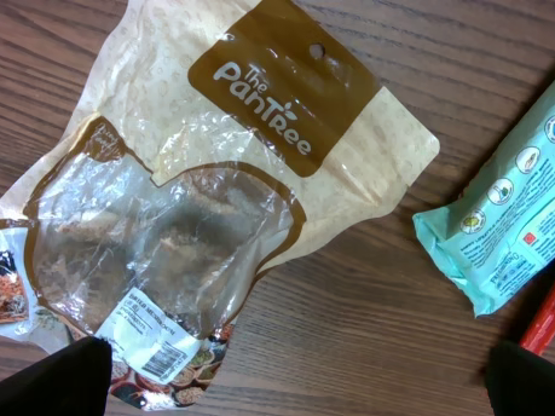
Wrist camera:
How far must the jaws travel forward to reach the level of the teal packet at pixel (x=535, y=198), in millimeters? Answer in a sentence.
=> Depth-wise, along the approach, the teal packet at pixel (x=535, y=198) lies in front of the fingers by 110mm.
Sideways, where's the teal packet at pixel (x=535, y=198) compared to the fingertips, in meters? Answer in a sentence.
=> With respect to the gripper tips, the lateral displacement of the teal packet at pixel (x=535, y=198) is 0.116m to the right.
